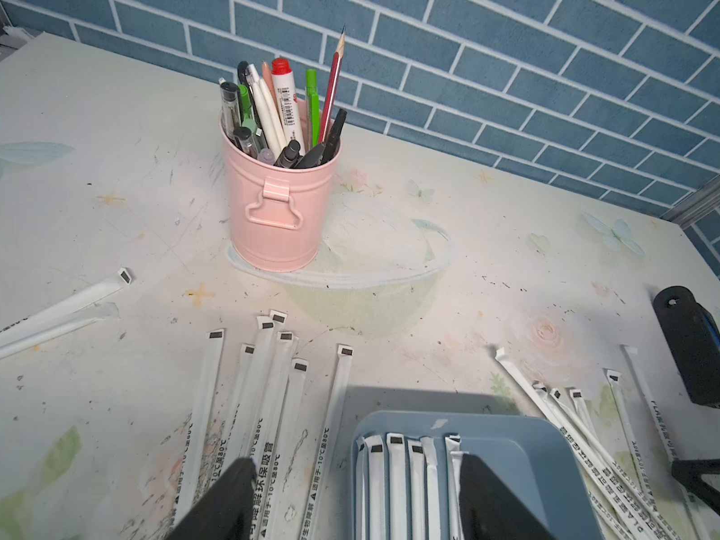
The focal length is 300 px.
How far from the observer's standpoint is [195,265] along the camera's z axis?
0.926ft

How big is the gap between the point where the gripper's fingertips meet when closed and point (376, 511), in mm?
156

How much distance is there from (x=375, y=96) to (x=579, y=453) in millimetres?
508

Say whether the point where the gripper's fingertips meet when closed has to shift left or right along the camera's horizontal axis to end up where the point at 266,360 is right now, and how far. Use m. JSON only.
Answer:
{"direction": "left", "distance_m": 0.078}

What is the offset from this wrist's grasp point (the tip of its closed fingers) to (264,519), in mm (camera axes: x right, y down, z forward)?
(-62, 99, 99)

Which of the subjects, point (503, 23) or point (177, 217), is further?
point (503, 23)

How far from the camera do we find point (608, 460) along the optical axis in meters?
0.279

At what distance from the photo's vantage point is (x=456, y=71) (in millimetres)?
475

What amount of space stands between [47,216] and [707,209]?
103.4 centimetres

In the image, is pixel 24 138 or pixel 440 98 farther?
pixel 440 98

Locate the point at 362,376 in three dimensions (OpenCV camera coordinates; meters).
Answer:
(0.002, 0.091, 0.268)

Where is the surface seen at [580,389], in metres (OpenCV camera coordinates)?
(0.244, 0.125, 0.331)

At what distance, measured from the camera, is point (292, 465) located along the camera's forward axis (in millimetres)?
214

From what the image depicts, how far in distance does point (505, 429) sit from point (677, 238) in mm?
656

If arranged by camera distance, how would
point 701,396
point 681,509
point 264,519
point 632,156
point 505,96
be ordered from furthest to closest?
1. point 632,156
2. point 505,96
3. point 701,396
4. point 681,509
5. point 264,519

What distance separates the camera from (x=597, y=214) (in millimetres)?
579

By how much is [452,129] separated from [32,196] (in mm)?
551

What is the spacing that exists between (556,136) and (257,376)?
601 mm

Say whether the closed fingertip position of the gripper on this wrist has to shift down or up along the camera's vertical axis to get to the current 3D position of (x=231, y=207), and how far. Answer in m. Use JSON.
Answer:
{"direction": "up", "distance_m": 0.107}

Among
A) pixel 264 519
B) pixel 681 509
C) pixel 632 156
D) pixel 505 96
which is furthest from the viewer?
pixel 632 156

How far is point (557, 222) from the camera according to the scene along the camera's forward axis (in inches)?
20.41

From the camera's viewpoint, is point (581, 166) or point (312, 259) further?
point (581, 166)

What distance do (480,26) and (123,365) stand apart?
0.553 m

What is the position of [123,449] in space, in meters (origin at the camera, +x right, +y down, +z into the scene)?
(-0.158, 0.113, 0.193)

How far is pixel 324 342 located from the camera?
27.6cm

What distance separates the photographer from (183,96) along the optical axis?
420mm

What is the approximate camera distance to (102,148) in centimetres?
33.1
